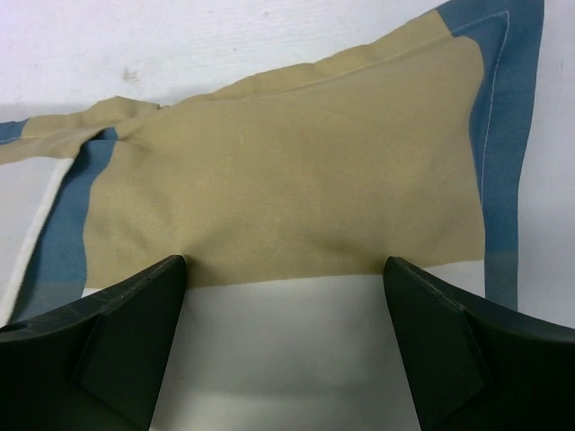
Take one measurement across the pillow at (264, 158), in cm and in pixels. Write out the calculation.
Real span ≈ 22.0 cm
Opposite edges: (75, 162), (523, 153)
Span in the image = √((523 - 75)² + (162 - 153)²) = 448 px
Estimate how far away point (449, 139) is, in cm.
15.1
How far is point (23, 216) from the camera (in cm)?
16.1
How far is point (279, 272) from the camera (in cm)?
13.8
